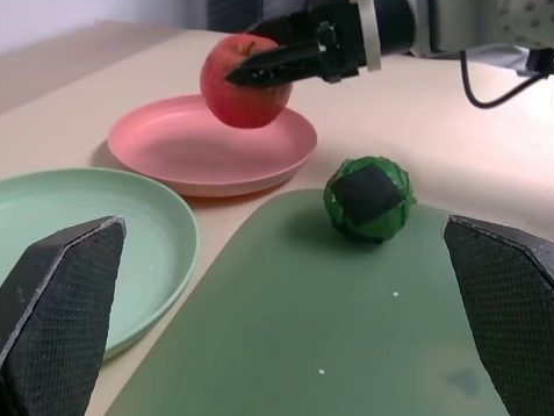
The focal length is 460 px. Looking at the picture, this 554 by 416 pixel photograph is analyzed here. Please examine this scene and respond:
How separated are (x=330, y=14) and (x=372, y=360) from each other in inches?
8.66

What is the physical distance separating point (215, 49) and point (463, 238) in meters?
0.296

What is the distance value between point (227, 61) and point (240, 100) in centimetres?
3.2

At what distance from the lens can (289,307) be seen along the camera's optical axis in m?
0.272

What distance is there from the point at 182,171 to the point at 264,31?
13.4 cm

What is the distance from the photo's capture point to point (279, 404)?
22.1 cm

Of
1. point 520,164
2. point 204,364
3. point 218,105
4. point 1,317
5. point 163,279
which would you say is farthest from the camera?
point 520,164

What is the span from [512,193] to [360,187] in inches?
6.60

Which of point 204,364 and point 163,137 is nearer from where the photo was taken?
point 204,364

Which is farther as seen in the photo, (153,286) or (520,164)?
(520,164)

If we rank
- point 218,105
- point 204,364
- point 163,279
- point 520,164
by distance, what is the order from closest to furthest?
point 204,364 → point 163,279 → point 218,105 → point 520,164

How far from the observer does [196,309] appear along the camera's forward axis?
10.49 inches

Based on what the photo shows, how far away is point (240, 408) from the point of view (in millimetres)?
218

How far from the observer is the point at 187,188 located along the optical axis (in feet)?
1.146

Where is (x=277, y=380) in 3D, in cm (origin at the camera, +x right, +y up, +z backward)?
(0.0, -8.6, -23.2)

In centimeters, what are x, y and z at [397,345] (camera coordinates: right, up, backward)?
(6.5, -7.4, -25.3)

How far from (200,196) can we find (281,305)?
5.17 inches

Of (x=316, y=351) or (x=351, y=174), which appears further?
(x=351, y=174)

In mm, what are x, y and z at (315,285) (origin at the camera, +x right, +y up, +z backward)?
(23, -48, -289)

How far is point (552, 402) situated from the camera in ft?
0.233

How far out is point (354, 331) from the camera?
0.854 ft

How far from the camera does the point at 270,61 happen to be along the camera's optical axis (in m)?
0.326

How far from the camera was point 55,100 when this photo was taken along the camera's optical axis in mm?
544
